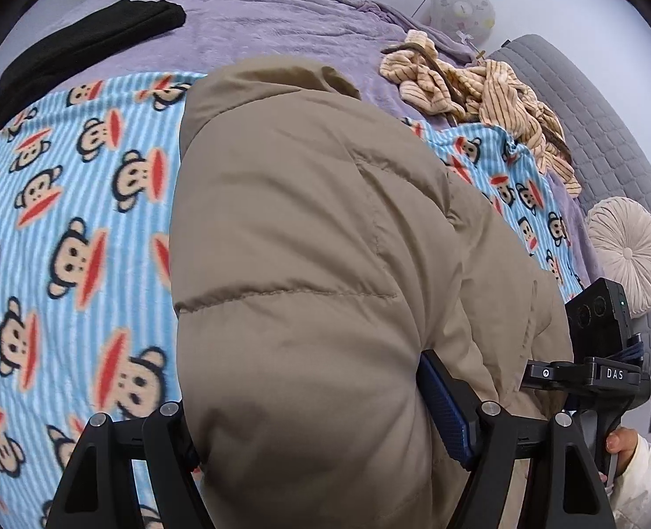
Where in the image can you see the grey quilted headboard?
(600, 126)

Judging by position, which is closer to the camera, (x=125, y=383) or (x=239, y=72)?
(x=239, y=72)

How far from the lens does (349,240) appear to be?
0.09m

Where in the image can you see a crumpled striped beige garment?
(481,90)

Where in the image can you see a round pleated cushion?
(626, 253)

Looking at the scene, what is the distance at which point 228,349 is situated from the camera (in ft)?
0.25

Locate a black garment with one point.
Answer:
[85,46]

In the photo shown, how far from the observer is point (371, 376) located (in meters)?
0.08

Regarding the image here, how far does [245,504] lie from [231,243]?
94 millimetres

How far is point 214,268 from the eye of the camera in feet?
0.29

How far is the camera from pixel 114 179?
0.22 m

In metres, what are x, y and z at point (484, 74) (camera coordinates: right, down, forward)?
(0.423, -0.524, 0.505)

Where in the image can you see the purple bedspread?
(261, 20)

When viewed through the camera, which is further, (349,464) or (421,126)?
(421,126)

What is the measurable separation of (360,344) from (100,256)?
0.25 meters

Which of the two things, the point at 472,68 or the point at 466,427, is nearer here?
the point at 466,427

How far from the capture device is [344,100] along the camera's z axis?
0.435 feet

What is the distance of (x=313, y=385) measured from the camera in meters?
0.07

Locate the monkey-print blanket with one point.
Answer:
[63, 253]

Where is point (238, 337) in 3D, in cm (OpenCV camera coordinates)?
(-2.7, 2.2, 7.9)

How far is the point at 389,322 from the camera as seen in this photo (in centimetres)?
8.9

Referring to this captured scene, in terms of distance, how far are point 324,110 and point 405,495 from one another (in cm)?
17.5

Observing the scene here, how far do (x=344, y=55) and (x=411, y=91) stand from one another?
20.2 centimetres
